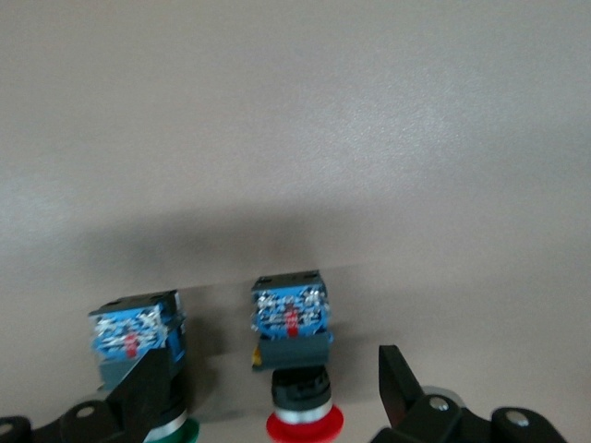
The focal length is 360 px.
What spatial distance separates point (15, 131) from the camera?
18.6cm

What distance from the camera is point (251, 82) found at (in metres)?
0.181

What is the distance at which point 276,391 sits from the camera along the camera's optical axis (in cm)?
17.1

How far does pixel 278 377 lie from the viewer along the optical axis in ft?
0.564

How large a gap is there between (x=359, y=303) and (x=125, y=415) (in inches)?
4.76

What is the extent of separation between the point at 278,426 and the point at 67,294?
0.438 ft

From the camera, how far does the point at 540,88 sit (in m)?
0.179

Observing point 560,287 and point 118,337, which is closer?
point 118,337

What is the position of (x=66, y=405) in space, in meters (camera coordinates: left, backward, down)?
(0.131, -0.202, 0.104)

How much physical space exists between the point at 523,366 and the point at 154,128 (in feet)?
0.776

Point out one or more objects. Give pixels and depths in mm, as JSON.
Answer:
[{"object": "green button", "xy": [138, 346], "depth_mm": 168}, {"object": "red button", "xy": [297, 365], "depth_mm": 169}]

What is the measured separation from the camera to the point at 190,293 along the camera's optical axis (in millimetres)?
194

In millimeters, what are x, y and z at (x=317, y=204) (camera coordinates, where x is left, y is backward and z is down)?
(-10, -187, -10)

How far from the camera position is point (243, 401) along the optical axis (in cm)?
20.0

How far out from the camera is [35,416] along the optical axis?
0.665 ft

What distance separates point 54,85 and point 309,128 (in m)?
0.134

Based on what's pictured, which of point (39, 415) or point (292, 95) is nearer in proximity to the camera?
point (292, 95)
